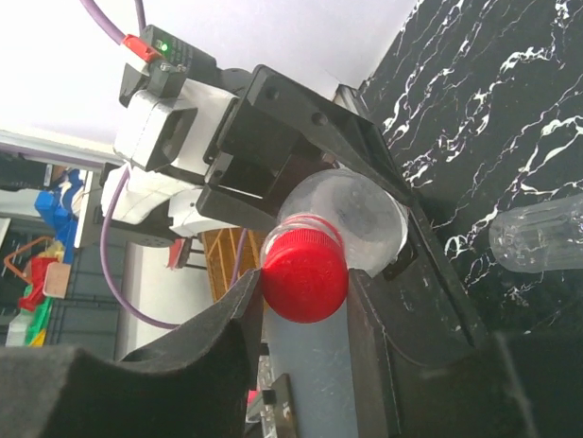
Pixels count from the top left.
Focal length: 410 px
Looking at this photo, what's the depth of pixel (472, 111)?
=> around 503 mm
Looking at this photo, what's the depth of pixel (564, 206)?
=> around 324 mm
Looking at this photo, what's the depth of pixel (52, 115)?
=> around 735 mm
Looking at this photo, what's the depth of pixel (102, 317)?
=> around 2715 mm
